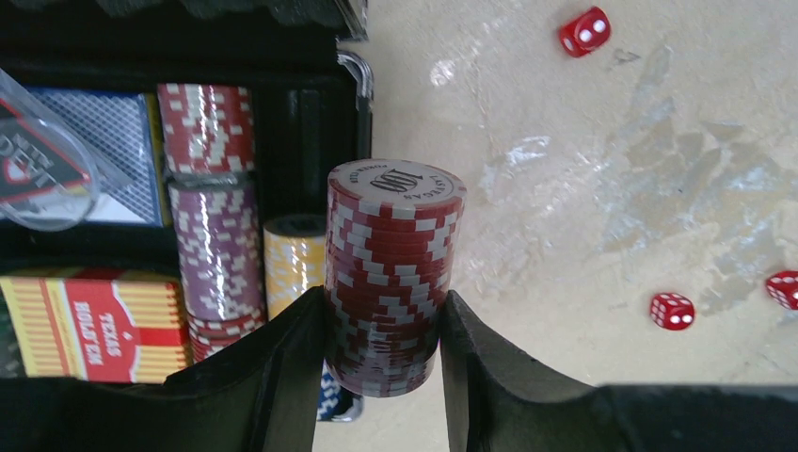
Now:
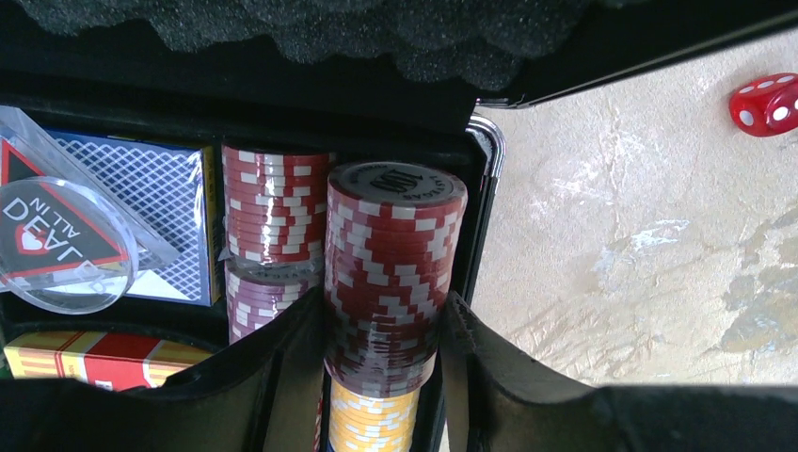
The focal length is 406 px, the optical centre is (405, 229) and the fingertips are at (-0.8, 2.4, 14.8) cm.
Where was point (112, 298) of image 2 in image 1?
[80, 216]
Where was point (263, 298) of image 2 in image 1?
[197, 204]
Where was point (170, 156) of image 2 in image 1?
[120, 100]
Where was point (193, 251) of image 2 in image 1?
[144, 179]
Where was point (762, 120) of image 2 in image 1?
[576, 43]
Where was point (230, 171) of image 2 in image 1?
[163, 104]
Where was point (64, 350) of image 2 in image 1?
[47, 277]
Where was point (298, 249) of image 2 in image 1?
[220, 162]
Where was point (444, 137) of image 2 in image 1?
[321, 67]
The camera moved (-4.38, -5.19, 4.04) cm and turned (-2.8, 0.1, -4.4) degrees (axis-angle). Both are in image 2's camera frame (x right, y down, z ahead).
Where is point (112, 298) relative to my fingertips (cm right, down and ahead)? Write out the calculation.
Same point in image 1: (80, 216)
Lens distortion: small
Without the rotation = (80, 216) rotated by (2.8, -0.1, 4.4) degrees = (80, 171)
Parallax in y = 171 - 298 = -127 px
Pixels from centre = 171 - 229 = -58 px
Depth = (focal length * move down - pixels from centre * move ahead) / parallax = (406 * (-5.19) - (-58) * 4.04) / (-127) = (-2107.14 - (-234.32)) / (-127) = -1872.82 / (-127) = 14.7 cm
Right of the camera = (x - centre x) * depth / focal length = (112 - 405) * 14.7 / 406 = -10.6 cm
Down from the camera = (y - centre y) * depth / focal length = (298 - 229) * 14.7 / 406 = 2.5 cm
Offset = (right, down, depth) - fingertips = (-10.6, 2.5, 14.7) - (-0.8, 2.4, 14.8) = (-9.8, 0.1, -0.1) cm
Between the fingers? no
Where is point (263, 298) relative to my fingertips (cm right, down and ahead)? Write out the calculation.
Same point in image 1: (197, 204)
Lens distortion: small
Without the rotation = (197, 204) rotated by (2.8, -0.1, 4.4) degrees = (198, 168)
Parallax in y = 168 - 298 = -130 px
Pixels from centre = 168 - 229 = -61 px
Depth = (focal length * move down - pixels from centre * move ahead) / parallax = (406 * (-5.19) - (-61) * 4.04) / (-130) = (-2107.14 - (-246.44)) / (-130) = -1860.7 / (-130) = 14.3 cm
Right of the camera = (x - centre x) * depth / focal length = (263 - 405) * 14.3 / 406 = -5.0 cm
Down from the camera = (y - centre y) * depth / focal length = (298 - 229) * 14.3 / 406 = 2.4 cm
Offset = (right, down, depth) - fingertips = (-5.0, 2.4, 14.3) - (-0.8, 2.4, 14.8) = (-4.2, 0.0, -0.5) cm
Between the fingers? maybe
